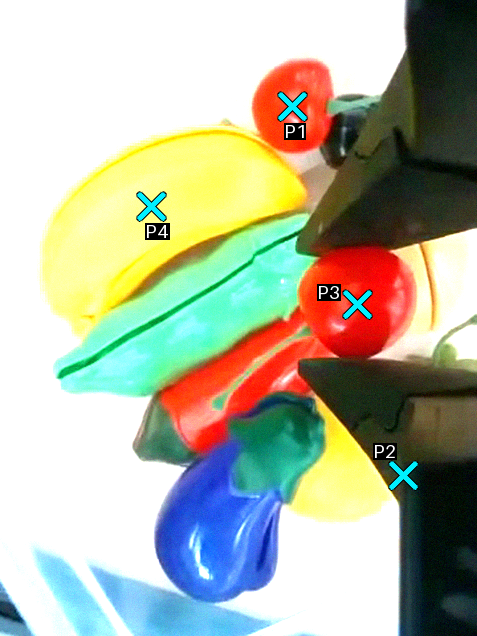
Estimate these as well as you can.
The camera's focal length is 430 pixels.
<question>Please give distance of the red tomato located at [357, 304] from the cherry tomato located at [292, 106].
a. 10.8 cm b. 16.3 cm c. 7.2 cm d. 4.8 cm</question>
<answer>c</answer>
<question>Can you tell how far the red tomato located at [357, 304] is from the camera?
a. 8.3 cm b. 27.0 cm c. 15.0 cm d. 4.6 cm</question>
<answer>a</answer>
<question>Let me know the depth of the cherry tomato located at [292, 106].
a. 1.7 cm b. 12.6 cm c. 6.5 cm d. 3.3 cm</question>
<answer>b</answer>
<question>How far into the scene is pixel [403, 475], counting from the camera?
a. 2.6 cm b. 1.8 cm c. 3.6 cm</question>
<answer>c</answer>
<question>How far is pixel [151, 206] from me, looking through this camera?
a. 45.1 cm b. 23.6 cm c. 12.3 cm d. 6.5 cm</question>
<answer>c</answer>
